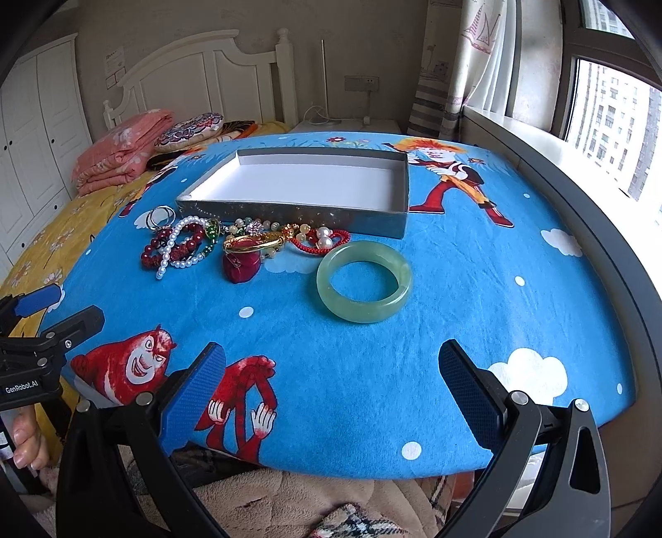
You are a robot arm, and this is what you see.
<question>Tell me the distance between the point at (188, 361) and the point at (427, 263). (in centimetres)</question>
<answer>22.5 cm.</answer>
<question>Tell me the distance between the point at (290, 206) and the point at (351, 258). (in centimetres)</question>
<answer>8.3 cm.</answer>
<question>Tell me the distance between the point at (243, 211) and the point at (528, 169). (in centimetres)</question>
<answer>52.8 cm.</answer>
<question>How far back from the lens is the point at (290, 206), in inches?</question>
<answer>9.9 in.</answer>
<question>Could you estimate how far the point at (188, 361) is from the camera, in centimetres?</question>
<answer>16.9 cm.</answer>
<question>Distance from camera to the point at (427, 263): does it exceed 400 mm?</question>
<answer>No.</answer>
